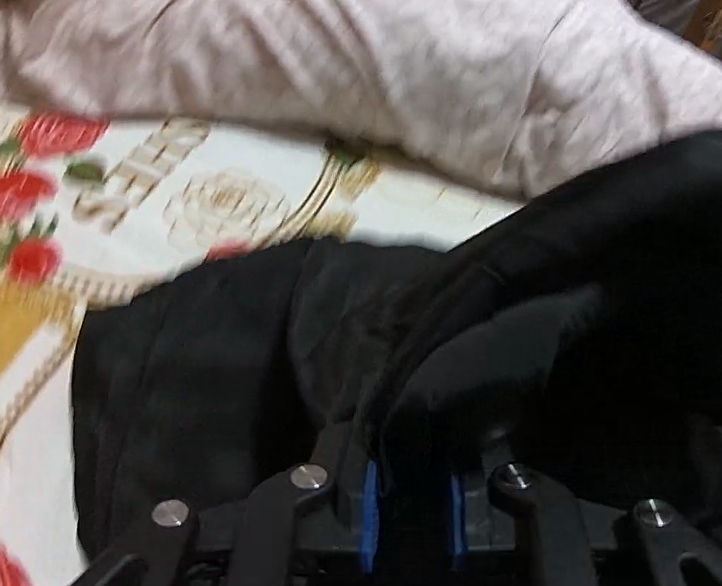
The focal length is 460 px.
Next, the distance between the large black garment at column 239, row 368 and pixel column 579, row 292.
15.4 cm
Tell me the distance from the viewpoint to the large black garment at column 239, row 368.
20.1 cm
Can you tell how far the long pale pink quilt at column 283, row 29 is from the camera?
40.2 cm
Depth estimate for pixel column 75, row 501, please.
16.8 cm
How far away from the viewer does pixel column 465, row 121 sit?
44.4 cm
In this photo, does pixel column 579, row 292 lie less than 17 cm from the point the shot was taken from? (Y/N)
Y
